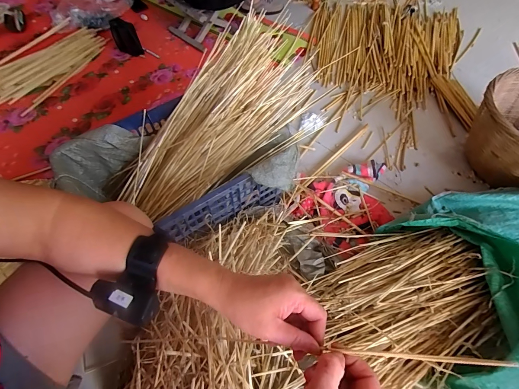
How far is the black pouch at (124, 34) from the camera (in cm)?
124.9
